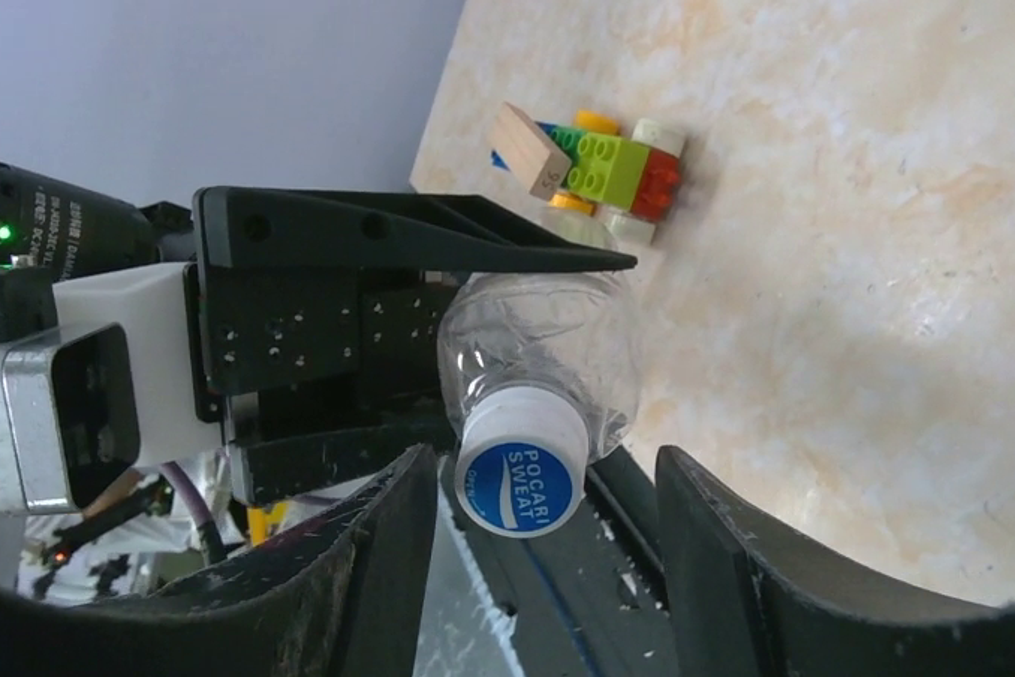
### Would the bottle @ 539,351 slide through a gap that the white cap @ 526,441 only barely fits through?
No

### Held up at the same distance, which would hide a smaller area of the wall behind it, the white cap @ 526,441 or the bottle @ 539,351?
The white cap

